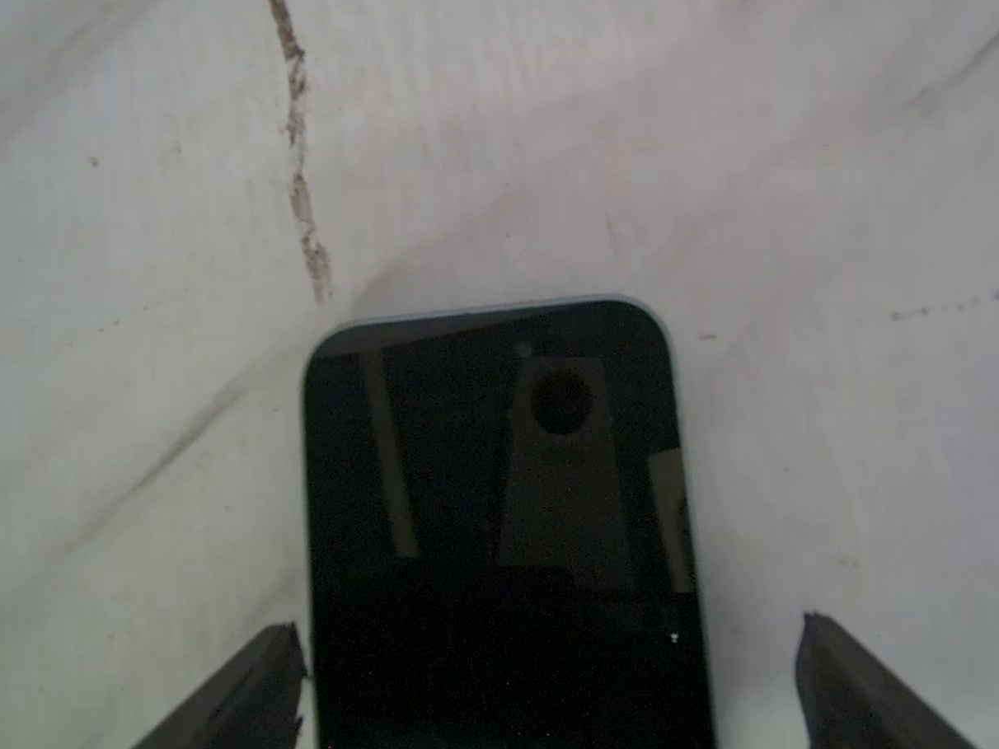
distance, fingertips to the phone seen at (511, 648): 0.3 inches
